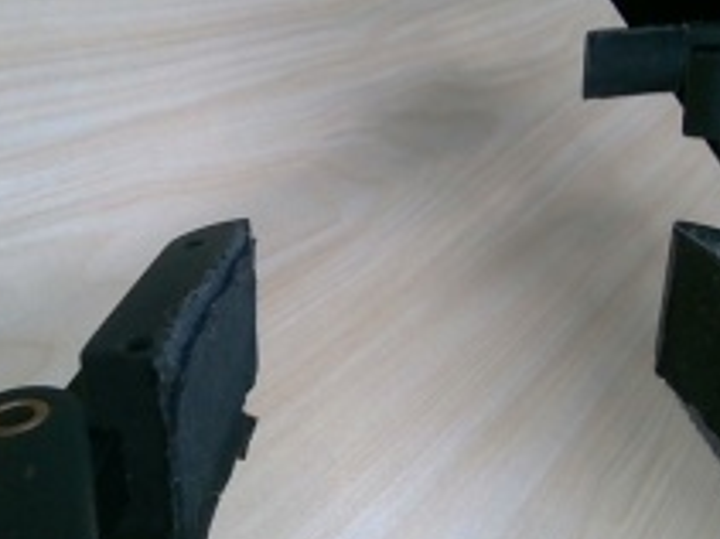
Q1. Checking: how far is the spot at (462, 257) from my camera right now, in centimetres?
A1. 30.6 cm.

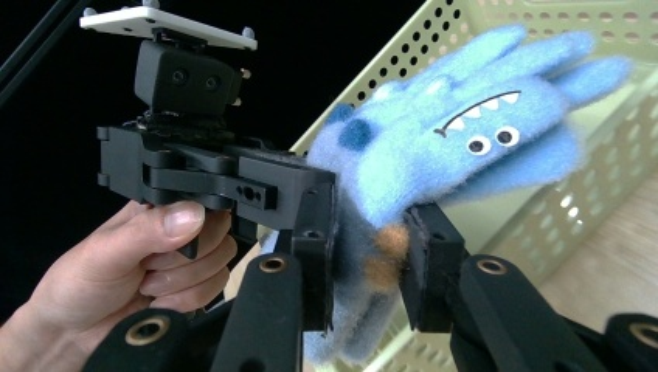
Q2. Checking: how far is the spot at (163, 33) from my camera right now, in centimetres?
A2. 17.2 cm.

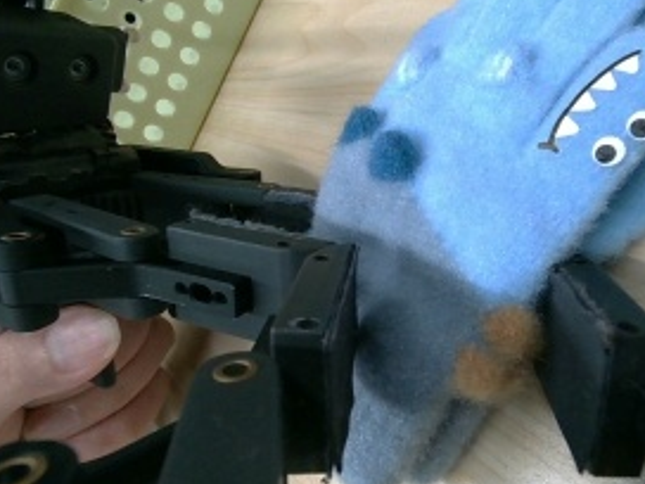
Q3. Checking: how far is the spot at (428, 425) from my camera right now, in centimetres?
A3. 10.3 cm.

